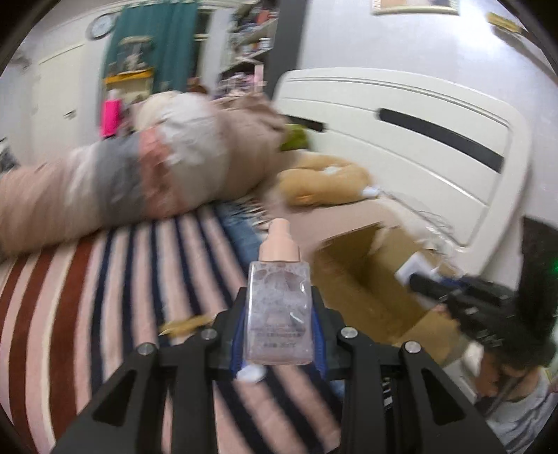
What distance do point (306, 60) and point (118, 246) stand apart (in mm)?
1575

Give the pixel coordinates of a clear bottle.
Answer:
(278, 308)

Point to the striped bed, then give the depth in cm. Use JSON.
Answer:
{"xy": [103, 298], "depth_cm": 30.9}

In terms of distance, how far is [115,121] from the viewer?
1680 millimetres

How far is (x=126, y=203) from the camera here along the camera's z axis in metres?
0.477

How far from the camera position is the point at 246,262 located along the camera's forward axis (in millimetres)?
486

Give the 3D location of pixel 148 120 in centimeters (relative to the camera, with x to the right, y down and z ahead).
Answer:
(-110.5, -91.5, 142.1)

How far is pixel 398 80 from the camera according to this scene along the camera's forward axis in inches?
23.86

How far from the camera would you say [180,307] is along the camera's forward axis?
345 mm

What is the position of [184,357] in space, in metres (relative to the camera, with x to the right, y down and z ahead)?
(-0.033, 0.045, 0.061)

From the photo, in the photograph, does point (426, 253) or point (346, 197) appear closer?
point (426, 253)

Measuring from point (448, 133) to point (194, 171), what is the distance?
31.58 inches

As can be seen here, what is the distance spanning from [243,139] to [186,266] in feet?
1.274

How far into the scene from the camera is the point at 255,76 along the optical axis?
1.523 meters

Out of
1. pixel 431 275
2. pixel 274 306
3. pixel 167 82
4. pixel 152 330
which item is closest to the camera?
pixel 274 306

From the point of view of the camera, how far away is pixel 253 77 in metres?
1.675

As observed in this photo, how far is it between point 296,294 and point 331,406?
0.265m

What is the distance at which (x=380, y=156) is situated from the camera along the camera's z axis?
743mm

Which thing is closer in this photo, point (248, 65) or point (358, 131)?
point (358, 131)
